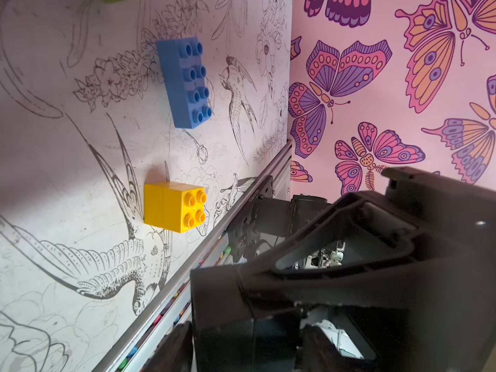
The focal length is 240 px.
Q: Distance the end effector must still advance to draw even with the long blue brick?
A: ~14.9 centimeters
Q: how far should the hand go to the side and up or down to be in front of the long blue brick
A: 5.3 centimeters left / 8.6 centimeters up
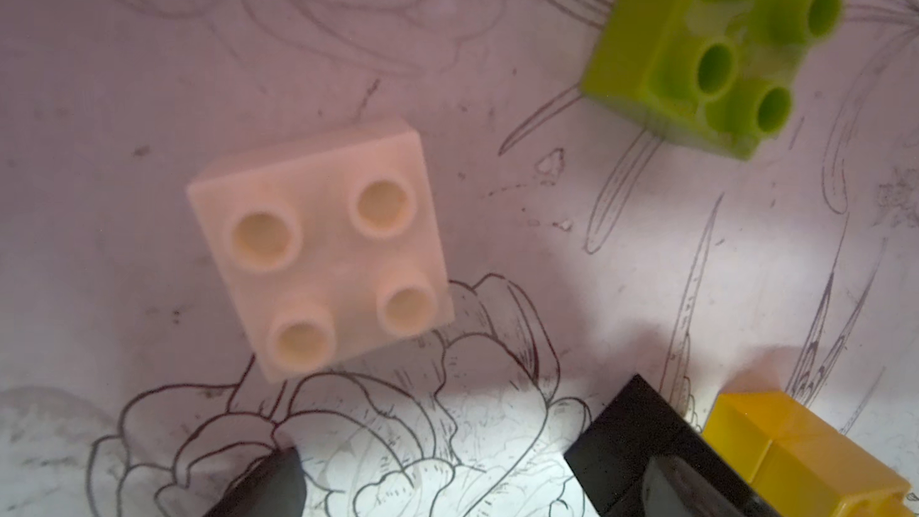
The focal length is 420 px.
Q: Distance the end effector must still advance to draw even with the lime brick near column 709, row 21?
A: ~1.5 centimeters
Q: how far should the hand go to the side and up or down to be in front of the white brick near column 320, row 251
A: 2.3 centimeters left / 5.9 centimeters up
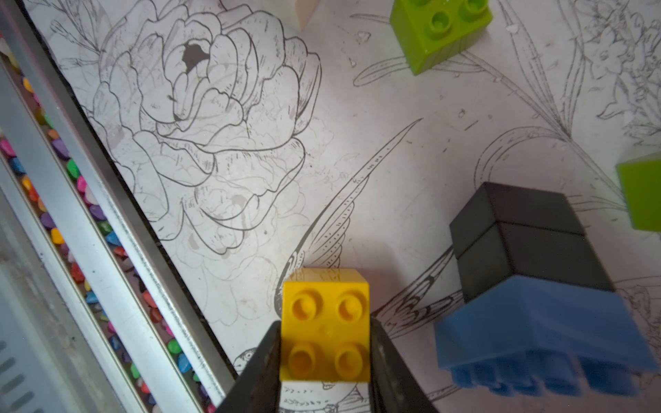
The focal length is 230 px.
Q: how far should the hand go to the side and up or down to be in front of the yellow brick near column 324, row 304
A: 0.1 centimeters left / 1.9 centimeters up
